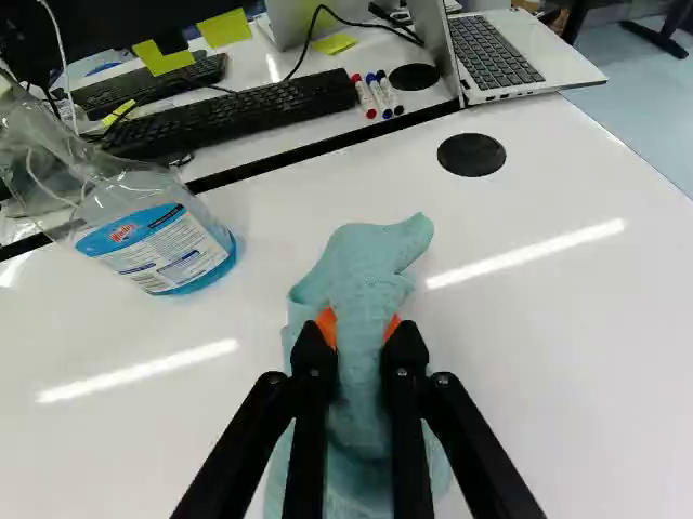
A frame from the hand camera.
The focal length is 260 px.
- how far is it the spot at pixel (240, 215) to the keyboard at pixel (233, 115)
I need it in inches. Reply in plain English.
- The actual distance between the spot at pixel (240, 215) and the keyboard at pixel (233, 115) is close to 7.7 inches.
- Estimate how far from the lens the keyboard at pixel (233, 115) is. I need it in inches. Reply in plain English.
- The keyboard at pixel (233, 115) is at a depth of 16.6 inches.
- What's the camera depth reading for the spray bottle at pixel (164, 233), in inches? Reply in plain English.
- Relative to the camera, the spray bottle at pixel (164, 233) sits at a depth of 9.3 inches.
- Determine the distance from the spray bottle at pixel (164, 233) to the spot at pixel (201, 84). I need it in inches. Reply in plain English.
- A straight line from the spray bottle at pixel (164, 233) to the spot at pixel (201, 84) would be 19.1 inches long.
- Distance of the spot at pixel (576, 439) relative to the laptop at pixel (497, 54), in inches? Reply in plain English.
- The direct distance between the laptop at pixel (497, 54) and the spot at pixel (576, 439) works out to 22.2 inches.
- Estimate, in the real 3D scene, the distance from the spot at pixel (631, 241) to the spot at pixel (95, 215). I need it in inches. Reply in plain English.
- The direct distance between the spot at pixel (631, 241) and the spot at pixel (95, 215) works out to 19.9 inches.
